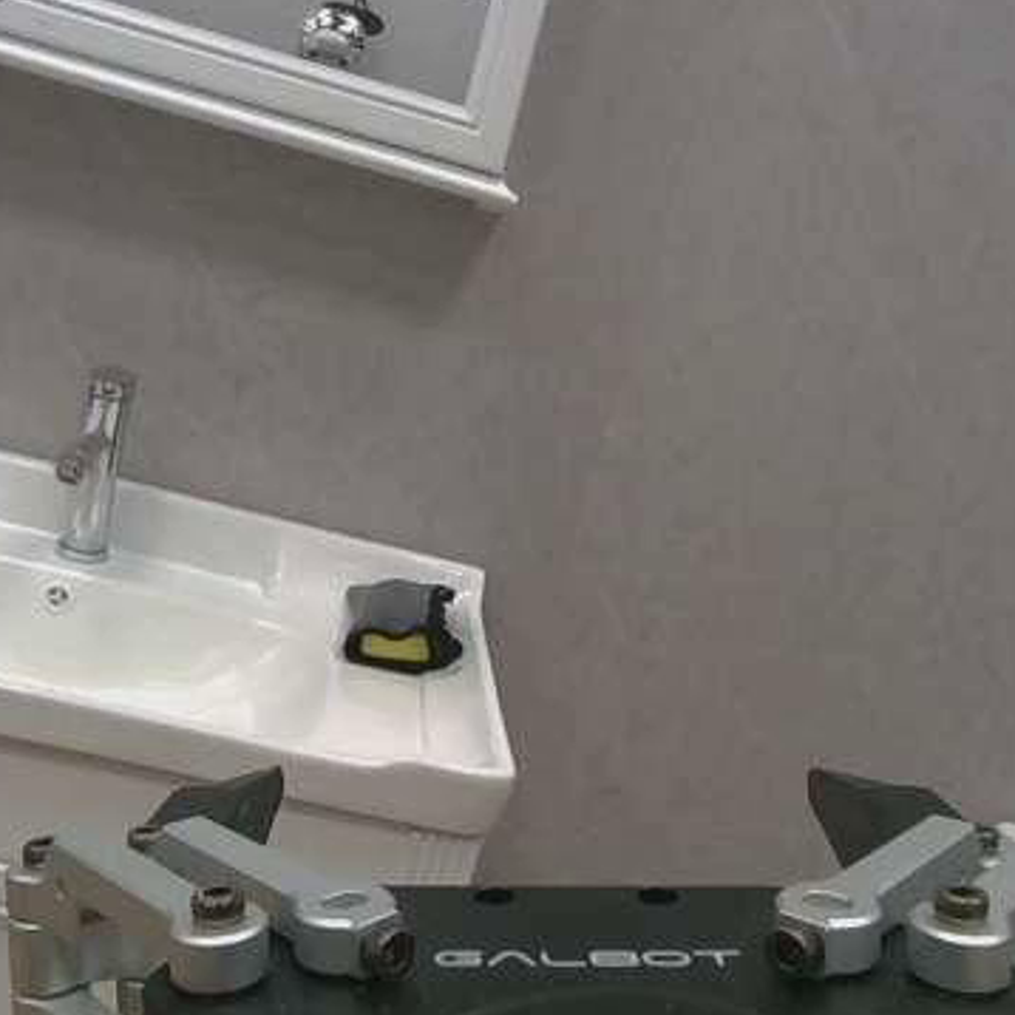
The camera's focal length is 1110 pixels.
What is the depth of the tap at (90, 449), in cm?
110.4
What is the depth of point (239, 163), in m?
1.085
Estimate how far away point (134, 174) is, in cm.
107.9
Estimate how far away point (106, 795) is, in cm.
73.7
